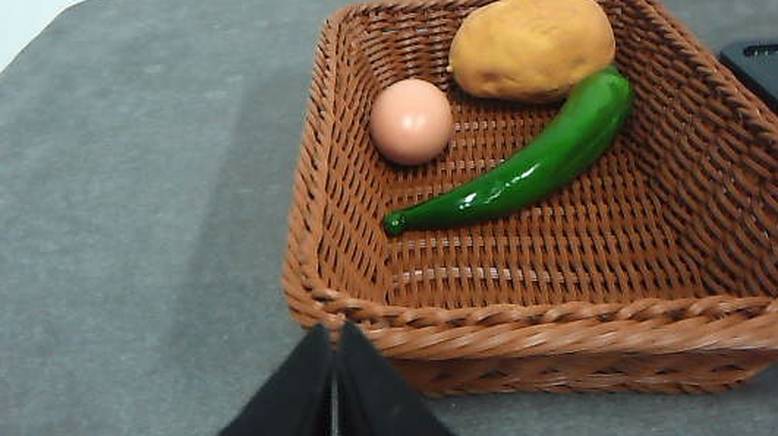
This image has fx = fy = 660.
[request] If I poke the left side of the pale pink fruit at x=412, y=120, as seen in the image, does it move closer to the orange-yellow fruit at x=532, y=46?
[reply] yes
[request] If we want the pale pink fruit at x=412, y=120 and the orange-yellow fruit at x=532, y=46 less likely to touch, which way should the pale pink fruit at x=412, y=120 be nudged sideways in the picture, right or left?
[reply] left
